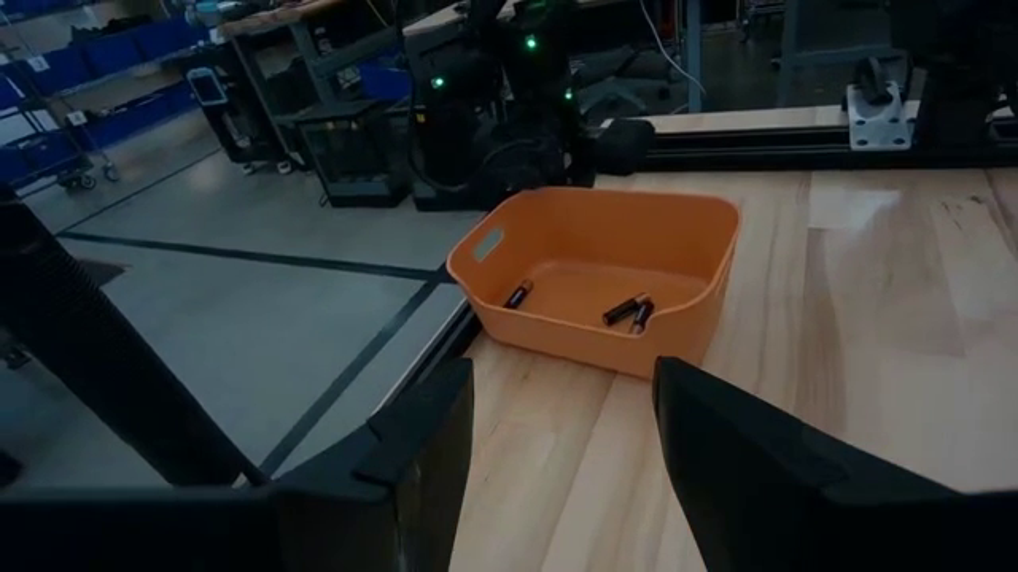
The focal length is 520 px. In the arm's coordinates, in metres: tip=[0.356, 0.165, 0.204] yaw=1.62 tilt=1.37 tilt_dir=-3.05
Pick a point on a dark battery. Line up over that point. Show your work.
Dark battery: pixel (613, 316)
Where the gripper would land: below the picture
Gap right in the picture ≈ 0.034 m
Gap up in the picture ≈ 0.262 m
Picture right, in the arm's axes = (cos(yaw), sin(yaw)) = (cos(1.62), sin(1.62)) = (-0.049, 0.999)
Picture up, in the arm's axes = (-sin(yaw), cos(yaw)) = (-0.999, -0.049)
Move = gap right · picture right + gap up · picture up = 0.034 · (-0.049, 0.999) + 0.262 · (-0.999, -0.049) = (-0.263, 0.021) m
New position = tip + move = (0.356, 0.165) + (-0.263, 0.021) = (0.093, 0.186) m
Length of the move = √((-0.263)² + 0.021²) = 0.264 m
Lined up already (within 0.02 m)? 0.264 ≥ 0.02, so no
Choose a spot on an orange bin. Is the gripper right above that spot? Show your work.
Orange bin: pixel (602, 245)
Where the gripper would land: below the picture
Gap right in the picture ≈ 0.039 m
Gap up in the picture ≈ 0.336 m
Picture right, in the arm's axes = (cos(yaw), sin(yaw)) = (cos(1.62), sin(1.62)) = (-0.049, 0.999)
Picture up, in the arm's axes = (-sin(yaw), cos(yaw)) = (-0.999, -0.049)
Move = gap right · picture right + gap up · picture up = 0.039 · (-0.049, 0.999) + 0.336 · (-0.999, -0.049) = (-0.338, 0.022) m
New position = tip + move = (0.356, 0.165) + (-0.338, 0.022) = (0.018, 0.187) m
Length of the move = √((-0.338)² + 0.022²) = 0.339 m
Lined up (within 0.02 m)? 0.339 ≥ 0.02, so no
